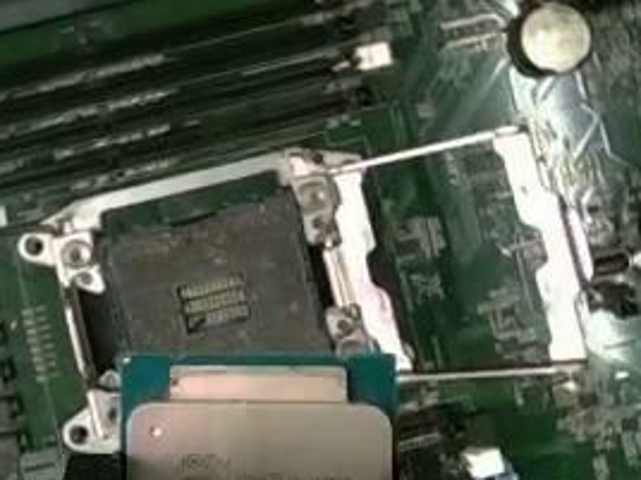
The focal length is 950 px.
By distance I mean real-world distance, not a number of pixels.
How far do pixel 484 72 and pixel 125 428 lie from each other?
0.169 m

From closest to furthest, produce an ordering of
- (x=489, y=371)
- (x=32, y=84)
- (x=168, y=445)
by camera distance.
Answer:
(x=168, y=445) → (x=32, y=84) → (x=489, y=371)

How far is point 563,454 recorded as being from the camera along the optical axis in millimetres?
292

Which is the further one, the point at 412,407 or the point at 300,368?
the point at 412,407

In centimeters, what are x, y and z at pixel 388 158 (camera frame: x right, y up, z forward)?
(1.9, 2.4, 27.9)

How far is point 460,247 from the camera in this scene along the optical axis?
284 mm

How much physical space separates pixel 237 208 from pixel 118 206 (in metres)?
0.035

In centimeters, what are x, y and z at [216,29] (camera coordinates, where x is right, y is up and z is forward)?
(-3.0, 6.1, 27.0)

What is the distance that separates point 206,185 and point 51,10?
0.067m

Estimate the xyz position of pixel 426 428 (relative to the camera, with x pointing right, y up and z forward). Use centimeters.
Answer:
(2.9, -5.2, 28.1)

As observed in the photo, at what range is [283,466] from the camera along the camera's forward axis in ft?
0.509

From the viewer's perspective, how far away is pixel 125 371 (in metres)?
0.154

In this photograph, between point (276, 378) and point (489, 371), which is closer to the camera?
point (276, 378)

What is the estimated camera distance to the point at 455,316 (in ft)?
0.936

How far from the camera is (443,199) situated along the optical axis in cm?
28.2

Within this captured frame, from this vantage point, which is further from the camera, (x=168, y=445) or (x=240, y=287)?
(x=240, y=287)

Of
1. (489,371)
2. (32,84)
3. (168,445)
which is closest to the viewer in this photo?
(168,445)

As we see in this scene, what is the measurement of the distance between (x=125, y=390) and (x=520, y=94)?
0.558 feet

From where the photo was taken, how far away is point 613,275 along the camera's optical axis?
0.277m

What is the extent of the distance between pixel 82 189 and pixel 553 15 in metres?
0.145

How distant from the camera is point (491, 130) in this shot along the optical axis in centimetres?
28.2

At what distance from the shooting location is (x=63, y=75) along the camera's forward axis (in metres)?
0.266
